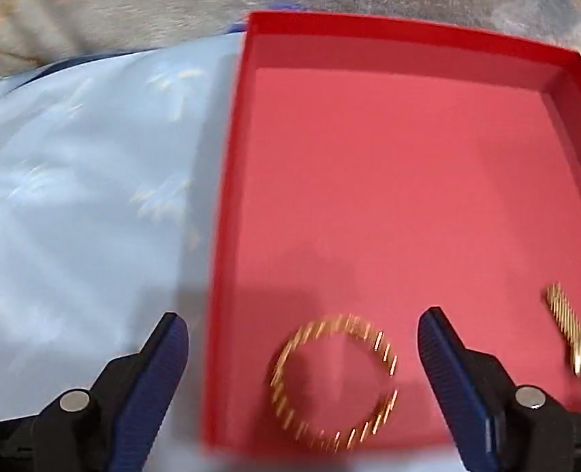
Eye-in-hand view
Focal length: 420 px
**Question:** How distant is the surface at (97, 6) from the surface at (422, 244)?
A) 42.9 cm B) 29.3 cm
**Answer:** B

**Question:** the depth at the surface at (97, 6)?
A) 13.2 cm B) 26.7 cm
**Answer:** B

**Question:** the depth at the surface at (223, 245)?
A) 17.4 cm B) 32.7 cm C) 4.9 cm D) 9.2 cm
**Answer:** A

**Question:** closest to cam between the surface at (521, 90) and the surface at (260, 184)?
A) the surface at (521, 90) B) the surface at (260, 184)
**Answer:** B

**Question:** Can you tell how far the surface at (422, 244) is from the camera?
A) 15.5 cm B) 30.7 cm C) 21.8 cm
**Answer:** C

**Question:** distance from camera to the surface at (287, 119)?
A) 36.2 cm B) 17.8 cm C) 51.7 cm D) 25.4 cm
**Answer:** D

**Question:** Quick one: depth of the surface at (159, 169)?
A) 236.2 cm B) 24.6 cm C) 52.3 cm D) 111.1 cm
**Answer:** B

